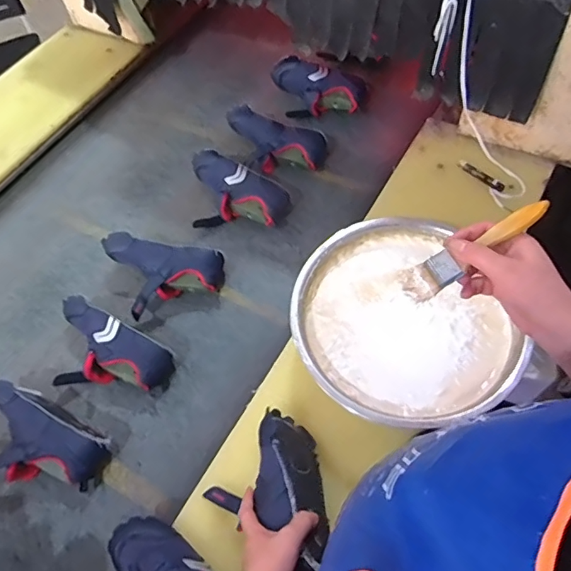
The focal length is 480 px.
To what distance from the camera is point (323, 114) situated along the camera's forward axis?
3.784 ft

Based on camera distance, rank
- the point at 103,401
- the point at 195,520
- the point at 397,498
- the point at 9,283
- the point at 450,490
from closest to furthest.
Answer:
the point at 450,490, the point at 397,498, the point at 195,520, the point at 103,401, the point at 9,283

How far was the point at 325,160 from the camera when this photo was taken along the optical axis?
3.506 ft

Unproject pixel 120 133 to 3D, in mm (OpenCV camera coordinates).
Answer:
(-411, -379, 1207)

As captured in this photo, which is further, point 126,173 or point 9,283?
point 126,173

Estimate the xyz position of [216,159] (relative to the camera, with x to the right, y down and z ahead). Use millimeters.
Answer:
(-143, -262, 1005)

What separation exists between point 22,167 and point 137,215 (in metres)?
0.342

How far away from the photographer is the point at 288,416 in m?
0.736

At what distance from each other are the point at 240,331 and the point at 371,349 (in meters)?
0.254

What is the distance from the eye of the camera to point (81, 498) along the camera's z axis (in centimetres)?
75.2

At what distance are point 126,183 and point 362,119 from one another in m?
0.567

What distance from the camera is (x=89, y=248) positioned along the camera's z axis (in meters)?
1.005

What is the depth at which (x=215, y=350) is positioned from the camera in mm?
865

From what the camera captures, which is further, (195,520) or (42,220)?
(42,220)

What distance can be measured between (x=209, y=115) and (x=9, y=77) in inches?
21.18

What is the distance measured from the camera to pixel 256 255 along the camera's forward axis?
97.2cm

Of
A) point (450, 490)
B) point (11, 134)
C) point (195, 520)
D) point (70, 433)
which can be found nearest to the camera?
point (450, 490)

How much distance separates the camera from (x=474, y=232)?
1.630 ft

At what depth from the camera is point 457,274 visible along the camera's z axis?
0.482 meters

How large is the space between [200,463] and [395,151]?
29.13 inches

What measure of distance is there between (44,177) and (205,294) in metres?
0.537

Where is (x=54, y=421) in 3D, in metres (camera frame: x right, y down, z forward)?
(-0.363, 0.214, 0.761)

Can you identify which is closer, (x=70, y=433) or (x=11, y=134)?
(x=70, y=433)
